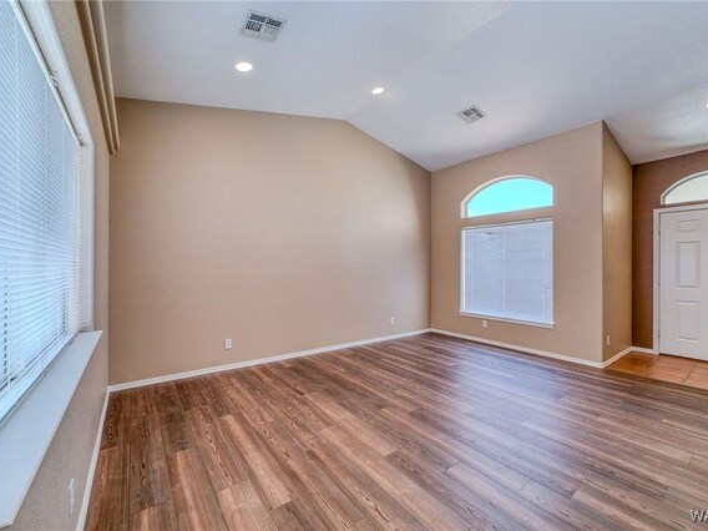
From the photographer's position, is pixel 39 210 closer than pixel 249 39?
Yes

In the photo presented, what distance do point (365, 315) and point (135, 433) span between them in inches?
130

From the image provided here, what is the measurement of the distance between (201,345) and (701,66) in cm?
575

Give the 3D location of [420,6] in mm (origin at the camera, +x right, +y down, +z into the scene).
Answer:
(544, -2099, 2722)

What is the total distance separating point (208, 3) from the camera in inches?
98.0

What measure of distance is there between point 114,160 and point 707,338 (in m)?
7.31

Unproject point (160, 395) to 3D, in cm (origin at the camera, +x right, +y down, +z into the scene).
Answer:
(-189, 128, 334)

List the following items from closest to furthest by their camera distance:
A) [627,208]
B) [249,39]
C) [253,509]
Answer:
[253,509]
[249,39]
[627,208]

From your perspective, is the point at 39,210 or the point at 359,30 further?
the point at 359,30

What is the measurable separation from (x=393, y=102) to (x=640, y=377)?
4.38 m

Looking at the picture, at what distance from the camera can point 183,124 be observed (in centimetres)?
385

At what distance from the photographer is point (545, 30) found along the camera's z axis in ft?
9.57

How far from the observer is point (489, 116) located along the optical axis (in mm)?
4243

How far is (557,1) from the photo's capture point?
265cm

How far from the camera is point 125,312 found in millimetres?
3528

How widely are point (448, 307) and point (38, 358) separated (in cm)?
536

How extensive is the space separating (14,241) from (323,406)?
2.48 meters

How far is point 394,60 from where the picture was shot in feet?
11.2

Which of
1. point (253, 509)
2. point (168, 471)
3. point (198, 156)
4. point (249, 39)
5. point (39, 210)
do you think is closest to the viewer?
point (39, 210)

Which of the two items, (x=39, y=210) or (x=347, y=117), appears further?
(x=347, y=117)

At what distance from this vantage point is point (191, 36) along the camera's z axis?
9.21 feet

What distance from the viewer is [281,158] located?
4473mm

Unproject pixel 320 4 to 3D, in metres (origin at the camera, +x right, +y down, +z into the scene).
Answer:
(-0.25, -2.01, 2.60)
